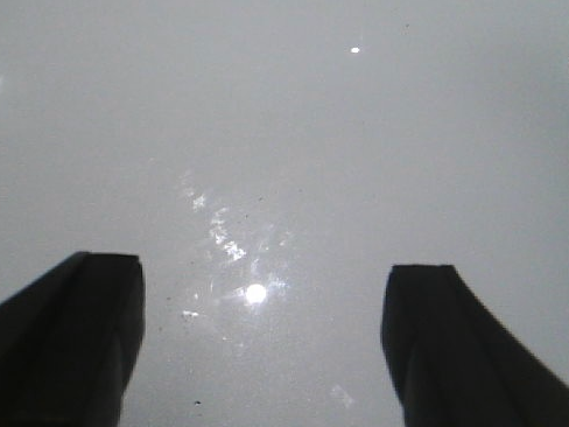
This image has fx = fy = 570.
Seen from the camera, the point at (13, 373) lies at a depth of 80 millimetres.
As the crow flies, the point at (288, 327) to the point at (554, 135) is 262 millimetres.
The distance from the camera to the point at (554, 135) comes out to 451 millimetres.
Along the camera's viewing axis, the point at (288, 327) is 361 millimetres out.
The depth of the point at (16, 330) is 84 millimetres.
